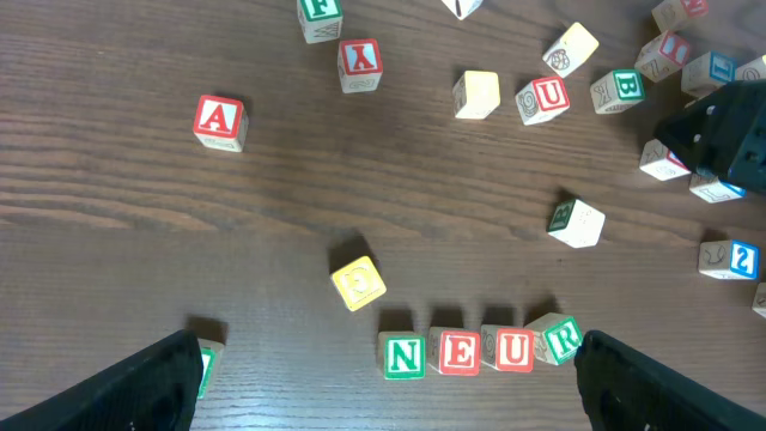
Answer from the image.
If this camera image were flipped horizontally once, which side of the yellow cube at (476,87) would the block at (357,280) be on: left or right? right
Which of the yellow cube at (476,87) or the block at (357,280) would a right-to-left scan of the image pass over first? the yellow cube
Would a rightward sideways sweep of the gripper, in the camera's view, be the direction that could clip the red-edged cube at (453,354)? yes
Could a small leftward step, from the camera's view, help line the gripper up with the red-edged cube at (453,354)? no
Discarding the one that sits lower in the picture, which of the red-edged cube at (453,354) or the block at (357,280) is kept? the block
